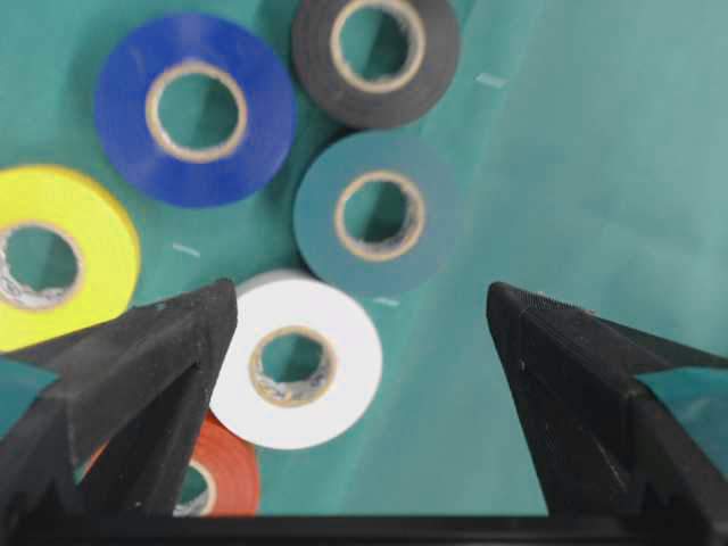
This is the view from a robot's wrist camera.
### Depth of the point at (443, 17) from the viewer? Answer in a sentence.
The point at (443, 17) sits about 29.0 cm away.

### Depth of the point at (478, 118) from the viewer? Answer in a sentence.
The point at (478, 118) sits about 32.3 cm away.

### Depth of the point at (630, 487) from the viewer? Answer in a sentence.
The point at (630, 487) sits about 8.8 cm away.

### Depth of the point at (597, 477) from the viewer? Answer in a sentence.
The point at (597, 477) sits about 11.6 cm away.

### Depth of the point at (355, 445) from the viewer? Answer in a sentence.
The point at (355, 445) sits about 35.4 cm away.

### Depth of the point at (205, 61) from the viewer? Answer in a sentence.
The point at (205, 61) sits about 27.9 cm away.

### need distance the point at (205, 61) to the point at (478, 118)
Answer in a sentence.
The distance is about 12.2 cm.

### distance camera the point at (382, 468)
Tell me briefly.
36.4 cm.

